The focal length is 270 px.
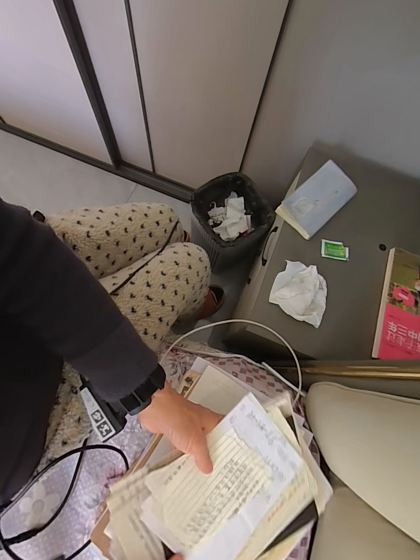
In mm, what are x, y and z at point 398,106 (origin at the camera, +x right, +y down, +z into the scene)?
(445, -411, 617)

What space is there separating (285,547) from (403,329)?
402 mm

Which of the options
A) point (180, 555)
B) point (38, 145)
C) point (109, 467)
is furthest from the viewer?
point (38, 145)

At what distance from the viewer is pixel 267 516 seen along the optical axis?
0.357 meters

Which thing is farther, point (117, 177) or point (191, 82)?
point (117, 177)

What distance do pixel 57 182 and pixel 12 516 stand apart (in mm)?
1213

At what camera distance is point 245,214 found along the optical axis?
0.915 meters

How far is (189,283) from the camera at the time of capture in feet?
1.695

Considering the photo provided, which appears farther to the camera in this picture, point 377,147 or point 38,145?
point 38,145

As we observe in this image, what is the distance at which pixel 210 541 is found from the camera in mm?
335

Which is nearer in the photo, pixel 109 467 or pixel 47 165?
pixel 109 467

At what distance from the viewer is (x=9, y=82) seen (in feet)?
2.903

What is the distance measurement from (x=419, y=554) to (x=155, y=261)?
499mm

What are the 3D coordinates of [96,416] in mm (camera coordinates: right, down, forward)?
(-131, 157, 311)

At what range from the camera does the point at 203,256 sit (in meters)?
0.555

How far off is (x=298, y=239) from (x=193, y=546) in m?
0.521

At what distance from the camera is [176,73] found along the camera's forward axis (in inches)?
27.60

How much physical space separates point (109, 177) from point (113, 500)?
3.803 feet

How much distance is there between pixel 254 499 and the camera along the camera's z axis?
35.6cm

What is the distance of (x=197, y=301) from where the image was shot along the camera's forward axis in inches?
24.44

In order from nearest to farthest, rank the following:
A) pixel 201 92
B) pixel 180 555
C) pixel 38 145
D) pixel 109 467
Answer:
pixel 180 555
pixel 109 467
pixel 201 92
pixel 38 145

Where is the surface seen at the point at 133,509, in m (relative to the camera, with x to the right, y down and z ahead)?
(-0.093, 0.276, 0.328)

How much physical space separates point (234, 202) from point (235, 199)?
0.012m
